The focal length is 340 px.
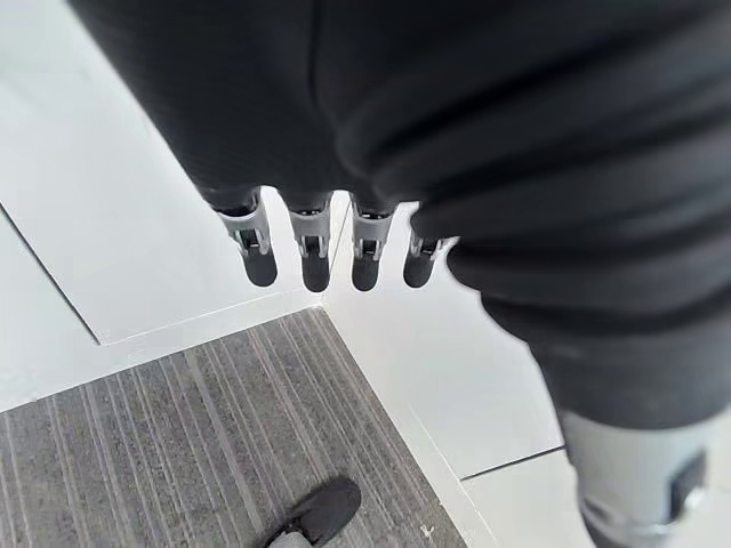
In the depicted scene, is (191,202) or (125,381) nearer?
(191,202)

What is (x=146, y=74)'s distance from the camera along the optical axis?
6.1 cm

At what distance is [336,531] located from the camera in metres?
0.482

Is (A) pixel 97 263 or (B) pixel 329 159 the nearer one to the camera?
(B) pixel 329 159

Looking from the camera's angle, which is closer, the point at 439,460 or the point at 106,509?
the point at 106,509

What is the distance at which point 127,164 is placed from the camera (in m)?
0.318

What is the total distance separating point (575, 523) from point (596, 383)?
0.390 meters

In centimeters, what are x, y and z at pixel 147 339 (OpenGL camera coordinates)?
(-36.1, -8.7, -54.6)

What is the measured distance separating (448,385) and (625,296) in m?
0.439

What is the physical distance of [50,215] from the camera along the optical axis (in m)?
0.324

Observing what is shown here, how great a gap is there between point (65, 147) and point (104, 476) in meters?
0.398

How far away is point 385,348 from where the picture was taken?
61.1 centimetres

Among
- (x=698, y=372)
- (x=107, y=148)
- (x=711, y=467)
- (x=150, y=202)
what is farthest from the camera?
(x=150, y=202)

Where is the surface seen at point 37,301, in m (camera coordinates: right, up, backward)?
(-0.404, -0.021, -0.408)

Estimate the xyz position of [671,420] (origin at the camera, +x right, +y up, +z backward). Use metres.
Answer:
(0.062, -0.029, -0.073)

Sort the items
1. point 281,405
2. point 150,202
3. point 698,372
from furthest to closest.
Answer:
1. point 281,405
2. point 150,202
3. point 698,372

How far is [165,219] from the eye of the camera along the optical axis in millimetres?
396

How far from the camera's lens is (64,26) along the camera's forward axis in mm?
216

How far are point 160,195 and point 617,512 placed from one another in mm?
429

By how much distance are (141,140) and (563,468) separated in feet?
1.649

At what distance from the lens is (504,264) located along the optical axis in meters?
0.069

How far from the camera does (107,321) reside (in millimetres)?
505

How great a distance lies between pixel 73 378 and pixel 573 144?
2.117 ft
